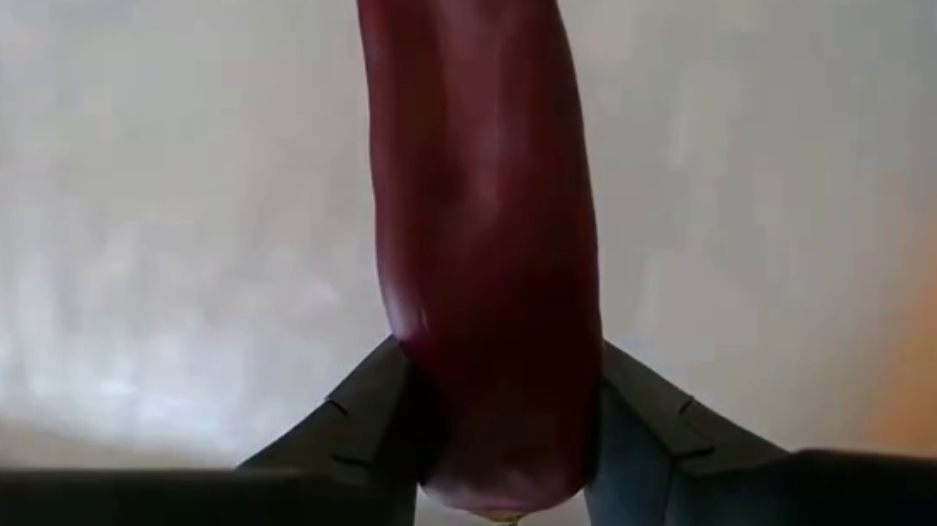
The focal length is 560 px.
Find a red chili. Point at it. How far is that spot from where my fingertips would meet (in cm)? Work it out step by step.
Where the fingertips would meet: at (495, 360), depth ≈ 11.0 cm
Red chili: at (480, 165), depth ≈ 7.8 cm
Ahead = object depth − fingertip depth = 7.8 − 11.0 = -3.2 cm
Right of the fingertips ≈ -0.5 cm
Down from the fingertips ≈ -3.3 cm
Distance = √(ahead² + right² + down²) = √((-3.2)² + (-0.5)² + (-3.3)²) = 4.6 cm
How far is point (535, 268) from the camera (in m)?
0.08
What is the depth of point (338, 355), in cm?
23.9
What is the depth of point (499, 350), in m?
0.08
